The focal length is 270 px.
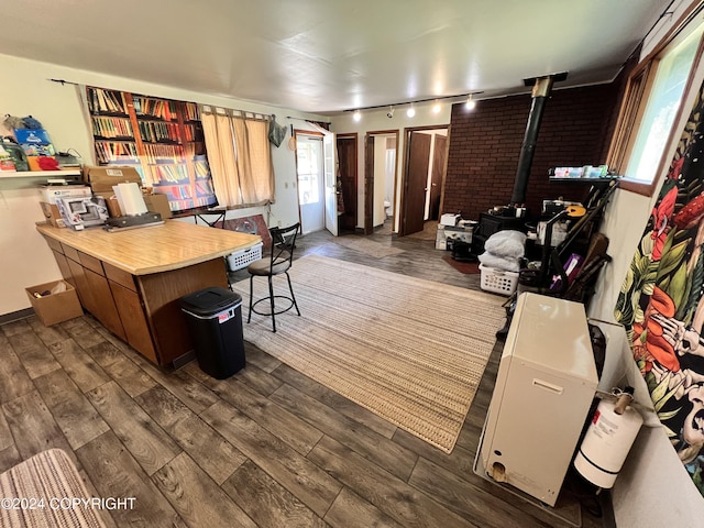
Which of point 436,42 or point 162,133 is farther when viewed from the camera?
point 162,133

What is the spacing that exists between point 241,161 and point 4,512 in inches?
173

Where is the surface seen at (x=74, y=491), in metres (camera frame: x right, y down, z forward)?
(-1.15, 0.94, 1.12)

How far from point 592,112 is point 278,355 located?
199 inches

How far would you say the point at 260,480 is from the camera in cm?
140

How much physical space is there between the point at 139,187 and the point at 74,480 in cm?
275

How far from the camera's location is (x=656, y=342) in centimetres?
108

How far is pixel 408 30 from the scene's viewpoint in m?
2.02

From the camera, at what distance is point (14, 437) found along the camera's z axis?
5.29 feet

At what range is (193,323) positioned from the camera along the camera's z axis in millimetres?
1940

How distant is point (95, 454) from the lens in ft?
4.96

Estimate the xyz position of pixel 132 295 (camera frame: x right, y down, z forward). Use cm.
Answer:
(-156, 22, 193)

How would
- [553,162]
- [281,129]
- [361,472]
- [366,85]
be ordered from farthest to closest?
[281,129]
[553,162]
[366,85]
[361,472]

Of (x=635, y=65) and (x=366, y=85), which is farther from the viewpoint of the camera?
(x=366, y=85)

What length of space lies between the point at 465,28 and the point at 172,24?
2.10m

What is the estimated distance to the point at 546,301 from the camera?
5.55 ft

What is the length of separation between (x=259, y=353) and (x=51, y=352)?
5.82 ft

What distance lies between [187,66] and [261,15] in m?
1.50

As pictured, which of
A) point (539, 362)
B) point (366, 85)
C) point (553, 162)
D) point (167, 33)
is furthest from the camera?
point (553, 162)

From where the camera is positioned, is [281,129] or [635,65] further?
[281,129]

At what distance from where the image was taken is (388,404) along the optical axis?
1.86m

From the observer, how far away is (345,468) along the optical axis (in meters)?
1.45

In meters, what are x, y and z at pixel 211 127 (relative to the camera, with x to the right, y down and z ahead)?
(-2.08, -2.03, 4.03)
